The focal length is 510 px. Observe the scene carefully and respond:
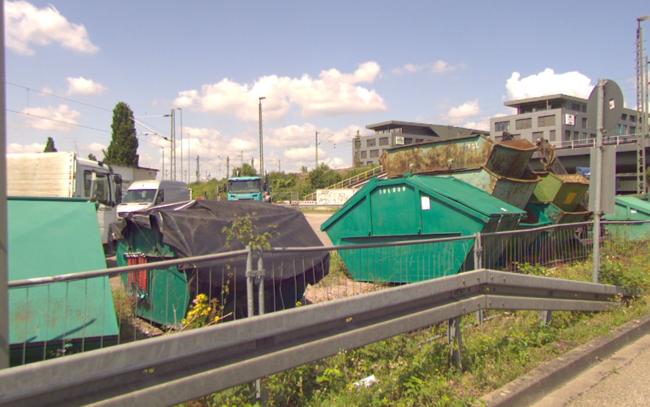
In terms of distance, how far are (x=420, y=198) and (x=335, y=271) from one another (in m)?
2.57

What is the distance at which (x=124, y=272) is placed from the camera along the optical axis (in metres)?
7.24

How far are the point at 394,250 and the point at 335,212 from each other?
143cm

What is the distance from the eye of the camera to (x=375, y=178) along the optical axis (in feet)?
31.8

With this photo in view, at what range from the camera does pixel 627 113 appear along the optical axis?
596 cm

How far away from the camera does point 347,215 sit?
10130mm

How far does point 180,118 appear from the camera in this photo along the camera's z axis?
228 ft

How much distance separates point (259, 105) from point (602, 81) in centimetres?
3921

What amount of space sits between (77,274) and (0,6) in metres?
9.15

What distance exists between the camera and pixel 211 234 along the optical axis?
18.5 feet

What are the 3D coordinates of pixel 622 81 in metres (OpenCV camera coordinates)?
(3.30, -1.31, 5.99)

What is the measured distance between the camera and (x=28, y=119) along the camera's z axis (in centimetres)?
184

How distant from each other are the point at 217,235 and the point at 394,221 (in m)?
4.55

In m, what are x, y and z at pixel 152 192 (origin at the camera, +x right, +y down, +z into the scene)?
(-9.69, -0.55, 27.69)

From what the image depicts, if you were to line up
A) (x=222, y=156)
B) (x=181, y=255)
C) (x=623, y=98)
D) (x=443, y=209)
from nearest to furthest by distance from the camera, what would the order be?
(x=181, y=255), (x=623, y=98), (x=443, y=209), (x=222, y=156)

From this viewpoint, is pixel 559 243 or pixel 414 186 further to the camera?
pixel 559 243

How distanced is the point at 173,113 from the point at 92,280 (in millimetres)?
25736

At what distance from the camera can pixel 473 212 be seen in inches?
336

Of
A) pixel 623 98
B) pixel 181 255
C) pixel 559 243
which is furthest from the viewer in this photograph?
pixel 559 243

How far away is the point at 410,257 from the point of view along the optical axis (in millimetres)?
9227

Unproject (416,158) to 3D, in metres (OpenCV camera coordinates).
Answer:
(2.10, -1.00, 11.92)

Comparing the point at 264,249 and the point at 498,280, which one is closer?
the point at 264,249

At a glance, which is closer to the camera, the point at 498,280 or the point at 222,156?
the point at 498,280
